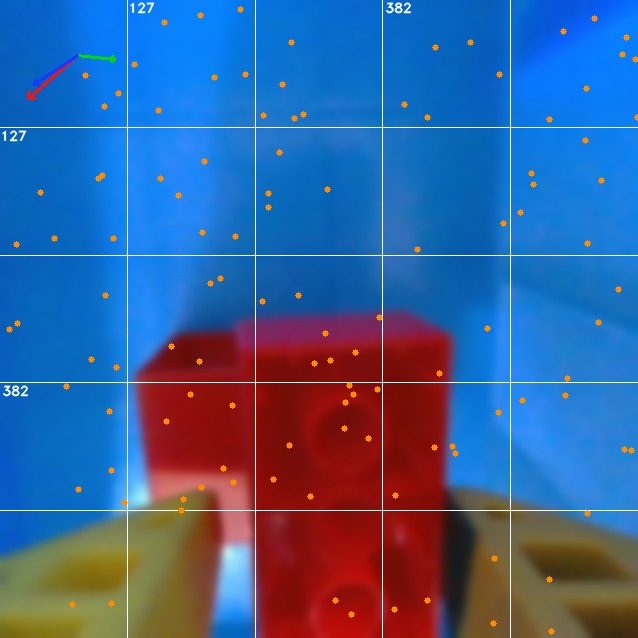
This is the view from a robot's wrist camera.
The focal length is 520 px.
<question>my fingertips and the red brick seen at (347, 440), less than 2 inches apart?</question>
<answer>yes</answer>
